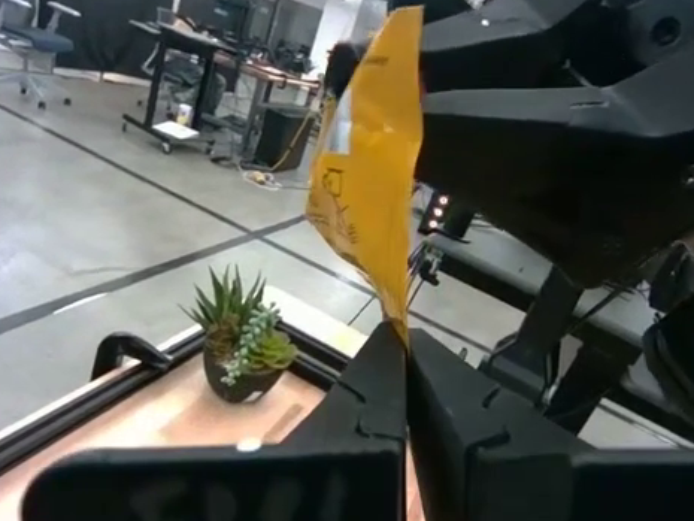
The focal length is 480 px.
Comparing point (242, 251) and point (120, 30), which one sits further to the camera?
point (120, 30)

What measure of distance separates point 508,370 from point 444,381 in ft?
1.661

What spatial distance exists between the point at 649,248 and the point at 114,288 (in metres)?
2.405

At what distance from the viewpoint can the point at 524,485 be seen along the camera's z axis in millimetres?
45

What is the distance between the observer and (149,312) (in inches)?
85.17

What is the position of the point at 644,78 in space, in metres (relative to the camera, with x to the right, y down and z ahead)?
(0.066, -0.040, 0.104)

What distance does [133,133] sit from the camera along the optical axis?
173.67 inches

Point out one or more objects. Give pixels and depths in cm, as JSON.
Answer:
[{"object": "yellow sachet", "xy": [367, 169], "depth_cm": 8.9}]

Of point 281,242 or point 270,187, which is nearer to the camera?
point 281,242

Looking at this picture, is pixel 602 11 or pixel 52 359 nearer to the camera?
pixel 602 11

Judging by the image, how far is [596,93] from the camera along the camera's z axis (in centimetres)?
10.0

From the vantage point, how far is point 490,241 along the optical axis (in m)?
1.031

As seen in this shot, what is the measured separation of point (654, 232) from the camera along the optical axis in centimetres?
11.2

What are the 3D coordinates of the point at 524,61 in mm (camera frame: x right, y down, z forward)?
(45, -50, 120)

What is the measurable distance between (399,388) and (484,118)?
0.170ft

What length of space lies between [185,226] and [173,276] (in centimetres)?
67.7

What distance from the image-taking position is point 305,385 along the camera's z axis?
64.1 centimetres

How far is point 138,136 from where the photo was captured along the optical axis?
4.416 metres
